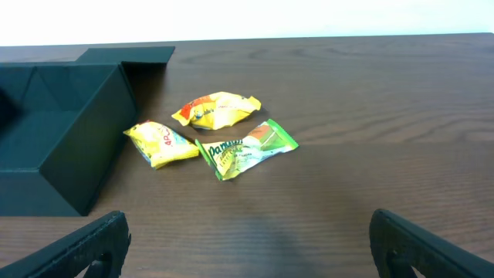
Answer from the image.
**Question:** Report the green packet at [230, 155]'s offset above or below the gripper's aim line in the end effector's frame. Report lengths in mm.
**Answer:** 62 down

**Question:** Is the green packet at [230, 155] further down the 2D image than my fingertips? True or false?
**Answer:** False.

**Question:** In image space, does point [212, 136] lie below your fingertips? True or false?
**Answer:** False.

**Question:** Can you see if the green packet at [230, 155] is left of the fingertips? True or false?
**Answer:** True.

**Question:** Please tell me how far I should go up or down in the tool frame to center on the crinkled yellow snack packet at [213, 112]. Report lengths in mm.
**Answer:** 38 down

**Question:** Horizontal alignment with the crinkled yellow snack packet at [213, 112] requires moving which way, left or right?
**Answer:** left

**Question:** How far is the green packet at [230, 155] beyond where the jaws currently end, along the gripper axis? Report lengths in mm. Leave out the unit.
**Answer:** 174

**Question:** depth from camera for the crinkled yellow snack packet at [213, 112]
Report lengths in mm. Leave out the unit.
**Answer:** 340

